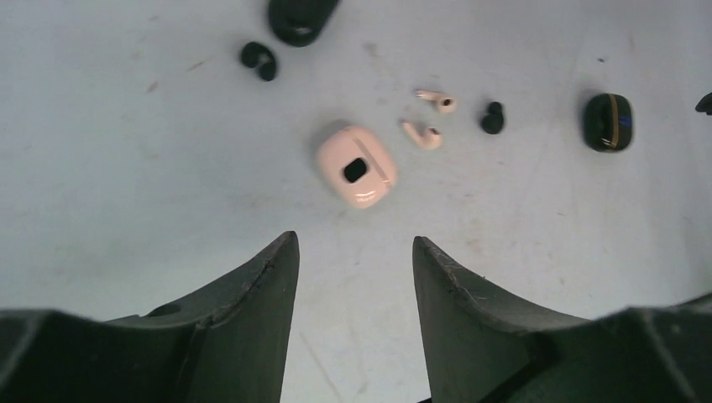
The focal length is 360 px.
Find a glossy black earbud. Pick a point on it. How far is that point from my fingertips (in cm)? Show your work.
Where the fingertips would meet: pixel (352, 245), depth ≈ 14.9 cm
Glossy black earbud: pixel (258, 58), depth ≈ 23.8 cm
Forward = object depth - fingertip depth = 23.8 - 14.9 = 8.9 cm
Right of the fingertips ≈ -6.4 cm
Down from the fingertips ≈ -11.3 cm
Total distance = √(forward² + right² + down²) = √(8.9² + (-6.4)² + (-11.3)²) = 15.7 cm
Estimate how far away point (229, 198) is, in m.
0.23
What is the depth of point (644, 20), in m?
0.37
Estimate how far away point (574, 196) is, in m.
0.33
